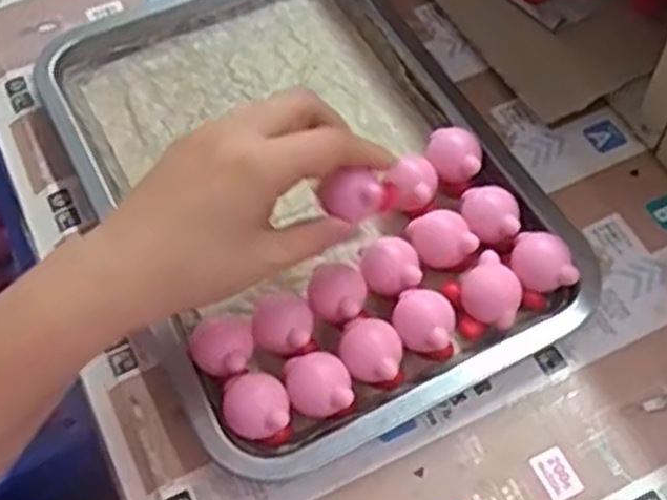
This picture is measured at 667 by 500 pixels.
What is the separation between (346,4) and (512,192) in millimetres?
177

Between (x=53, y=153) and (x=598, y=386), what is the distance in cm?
33.4

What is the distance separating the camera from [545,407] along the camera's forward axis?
398mm

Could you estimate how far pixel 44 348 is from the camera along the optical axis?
32.5cm

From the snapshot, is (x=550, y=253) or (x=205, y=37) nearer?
(x=550, y=253)

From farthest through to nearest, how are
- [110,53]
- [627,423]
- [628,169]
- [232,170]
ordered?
[110,53]
[628,169]
[627,423]
[232,170]

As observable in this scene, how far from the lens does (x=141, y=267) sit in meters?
0.327

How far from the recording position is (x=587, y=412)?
395 mm

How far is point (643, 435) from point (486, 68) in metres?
0.235

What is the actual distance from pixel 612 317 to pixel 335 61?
227 millimetres

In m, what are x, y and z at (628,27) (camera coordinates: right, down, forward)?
(0.177, -0.133, 0.498)

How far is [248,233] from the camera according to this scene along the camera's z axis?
1.111ft

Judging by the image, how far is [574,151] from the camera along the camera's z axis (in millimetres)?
476

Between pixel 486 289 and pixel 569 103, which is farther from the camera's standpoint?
pixel 569 103

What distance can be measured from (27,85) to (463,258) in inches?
11.37

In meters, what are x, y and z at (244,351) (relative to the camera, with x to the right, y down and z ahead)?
(-0.041, 0.047, 0.386)

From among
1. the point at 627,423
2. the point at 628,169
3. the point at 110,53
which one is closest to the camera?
the point at 627,423

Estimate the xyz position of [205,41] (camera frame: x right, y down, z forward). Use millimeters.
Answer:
(-80, -130, 525)

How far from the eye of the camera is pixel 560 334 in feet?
1.308

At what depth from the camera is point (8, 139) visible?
1.606ft

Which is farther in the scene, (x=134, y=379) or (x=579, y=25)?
(x=579, y=25)

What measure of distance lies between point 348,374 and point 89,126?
0.228 metres

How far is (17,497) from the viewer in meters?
0.546
